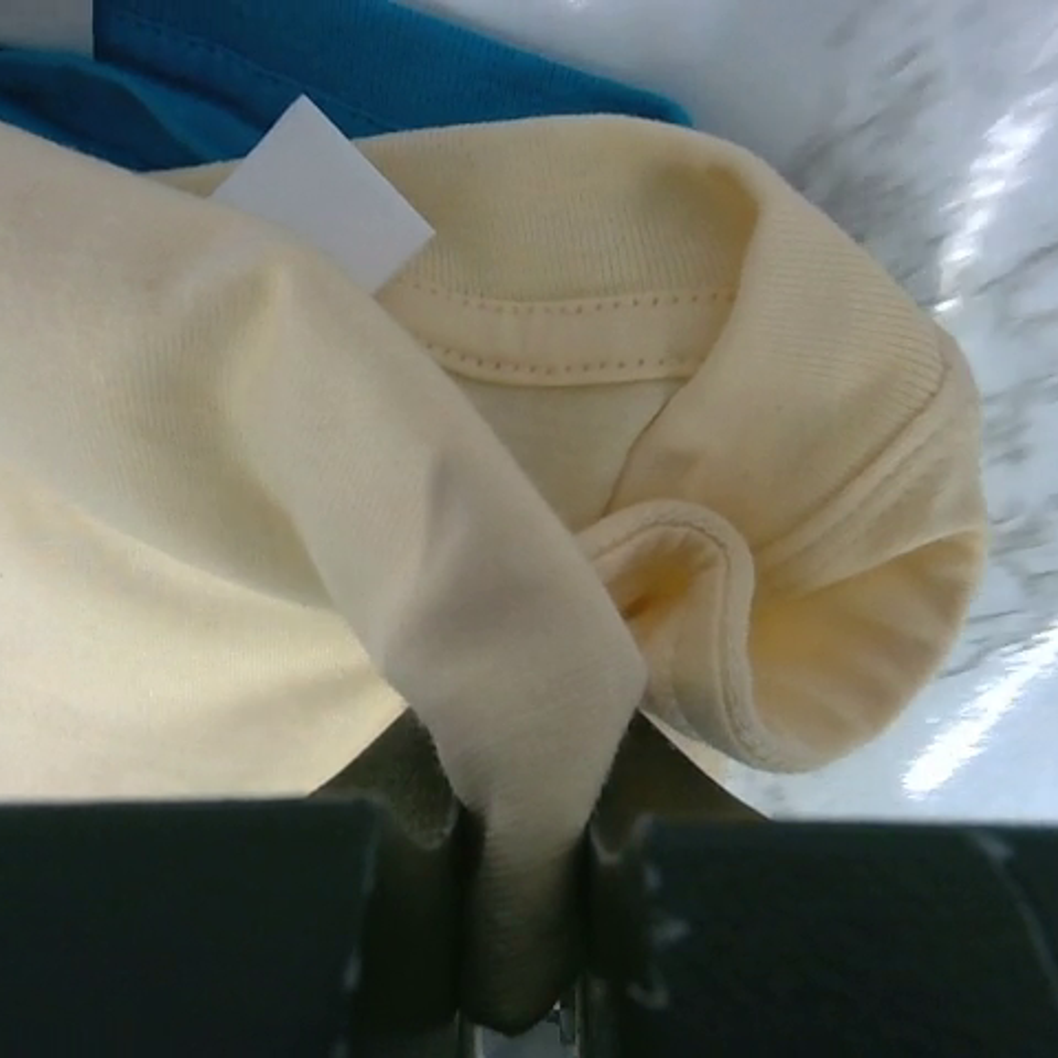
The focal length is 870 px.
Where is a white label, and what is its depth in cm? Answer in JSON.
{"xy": [305, 177], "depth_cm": 10.6}
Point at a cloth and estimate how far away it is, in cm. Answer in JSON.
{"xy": [184, 82], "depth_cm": 11.8}
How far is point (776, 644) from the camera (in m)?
0.12
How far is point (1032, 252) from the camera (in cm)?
11.2
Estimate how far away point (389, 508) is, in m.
0.09
